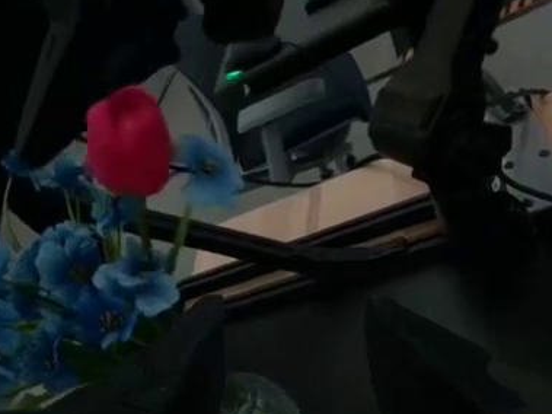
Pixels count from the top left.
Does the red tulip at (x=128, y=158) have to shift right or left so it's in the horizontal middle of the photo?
right

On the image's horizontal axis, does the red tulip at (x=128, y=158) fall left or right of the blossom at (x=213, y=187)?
left

